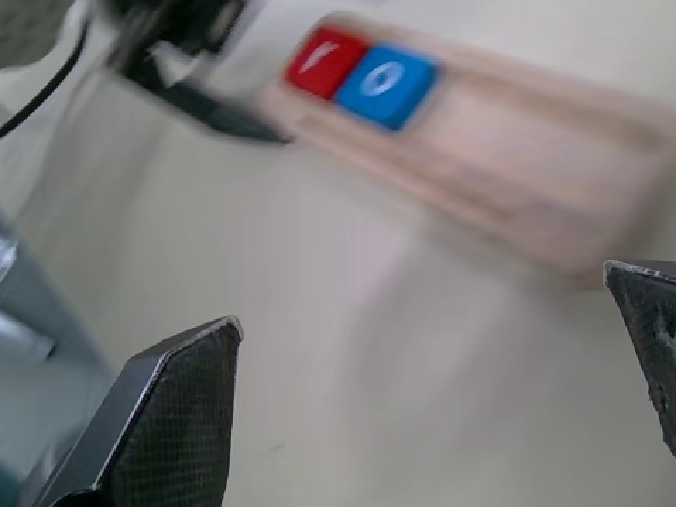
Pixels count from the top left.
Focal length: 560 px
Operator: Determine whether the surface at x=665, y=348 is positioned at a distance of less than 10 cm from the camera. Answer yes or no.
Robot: yes
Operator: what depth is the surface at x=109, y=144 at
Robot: ~28.7 cm
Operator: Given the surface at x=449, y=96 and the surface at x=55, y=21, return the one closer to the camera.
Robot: the surface at x=449, y=96
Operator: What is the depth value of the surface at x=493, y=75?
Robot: ~20.2 cm
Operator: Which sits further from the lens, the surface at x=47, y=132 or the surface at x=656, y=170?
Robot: the surface at x=47, y=132
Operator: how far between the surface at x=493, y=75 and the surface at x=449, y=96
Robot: ~1.7 cm
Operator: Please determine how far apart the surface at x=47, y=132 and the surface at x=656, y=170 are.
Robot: ~30.0 cm
